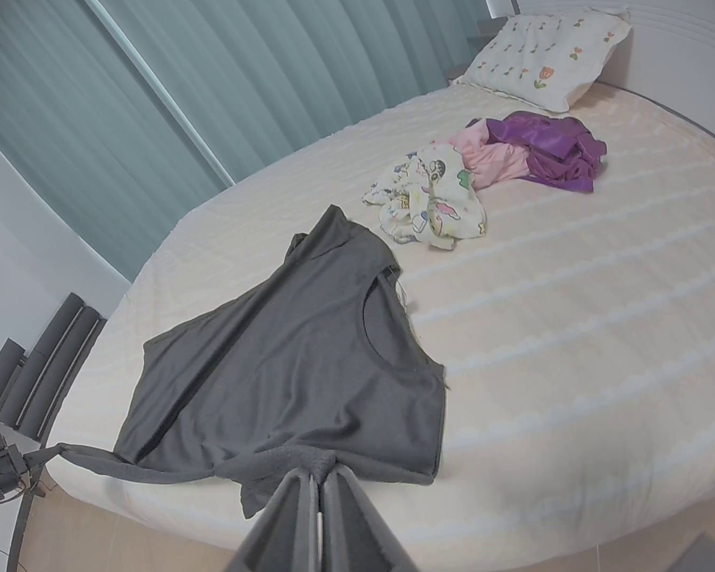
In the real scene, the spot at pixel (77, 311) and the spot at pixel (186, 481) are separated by 244.7 centimetres, point to point.
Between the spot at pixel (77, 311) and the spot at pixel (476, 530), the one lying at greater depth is the spot at pixel (77, 311).
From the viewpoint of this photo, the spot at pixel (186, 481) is 26.6 centimetres away.
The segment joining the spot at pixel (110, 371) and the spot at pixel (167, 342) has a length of 31.1 centimetres.
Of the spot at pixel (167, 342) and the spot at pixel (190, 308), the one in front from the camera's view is the spot at pixel (167, 342).
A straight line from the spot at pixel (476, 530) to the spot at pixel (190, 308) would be 68.5 centimetres long.
